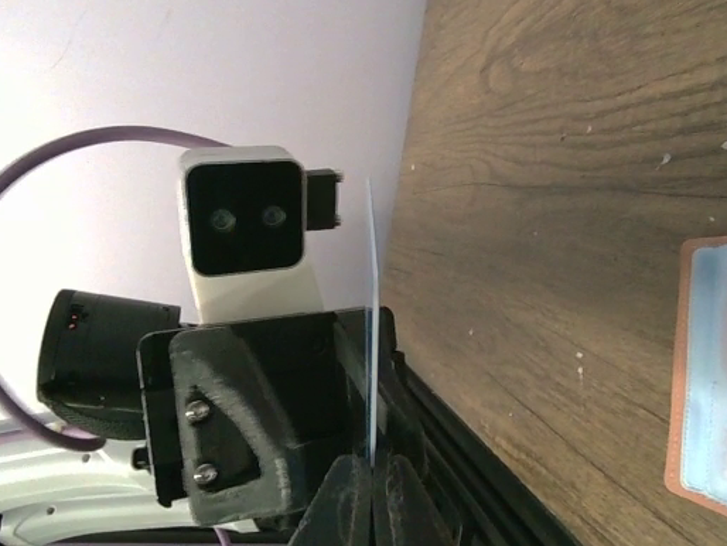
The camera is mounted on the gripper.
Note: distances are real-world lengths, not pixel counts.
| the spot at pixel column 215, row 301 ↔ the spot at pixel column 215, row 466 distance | 5.7 centimeters. |
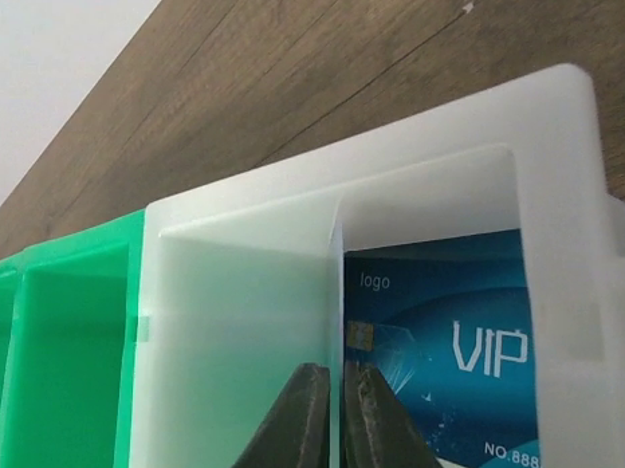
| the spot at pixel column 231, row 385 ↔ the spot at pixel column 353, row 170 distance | 8.5 centimeters. |
